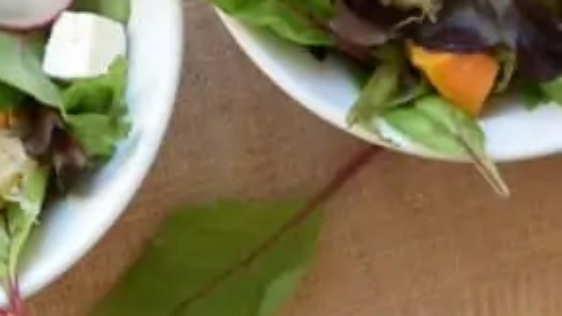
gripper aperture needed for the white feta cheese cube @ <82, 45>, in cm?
~1.7 centimeters
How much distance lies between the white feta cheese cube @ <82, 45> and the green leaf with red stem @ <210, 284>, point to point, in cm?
~8.9 centimeters
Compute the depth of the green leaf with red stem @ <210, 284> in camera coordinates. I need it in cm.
~76.2 centimeters
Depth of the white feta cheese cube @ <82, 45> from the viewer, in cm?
~70.9 centimeters
